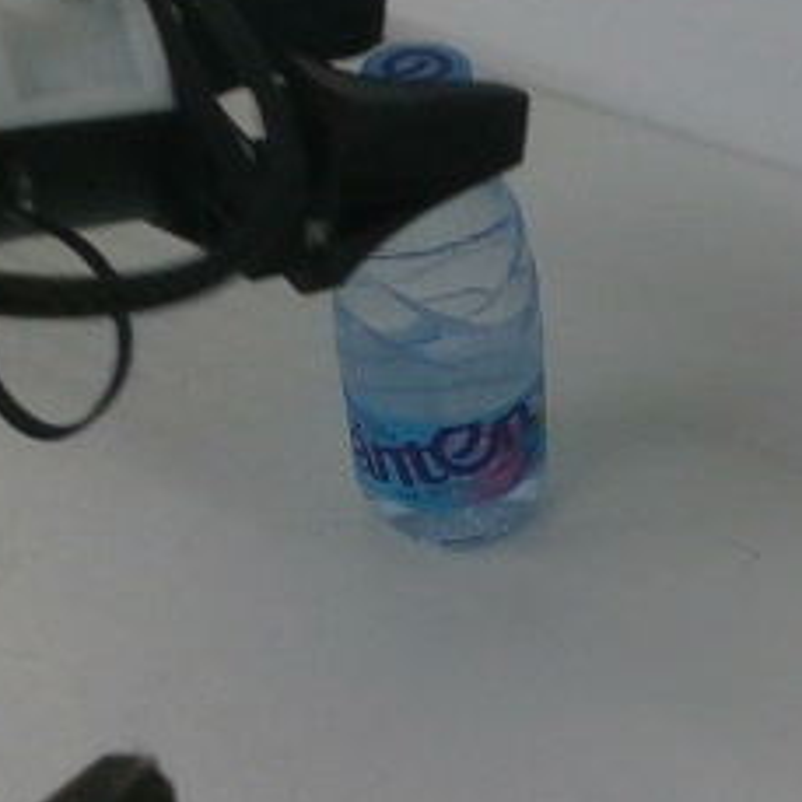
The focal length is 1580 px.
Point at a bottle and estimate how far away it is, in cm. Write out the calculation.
Pixel: (436, 309)
Edges: (341, 380), (539, 355)
Apparent span = sqrt((539 - 341)^2 + (380 - 355)^2) = 200 px
Actual span ≈ 6.1 cm
Depth = focal length * actual span / apparent span = 1580 * 6.1 / 200 = 48.2 cm
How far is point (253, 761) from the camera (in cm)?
46.8
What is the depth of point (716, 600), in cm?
52.0
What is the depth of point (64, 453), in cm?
56.7
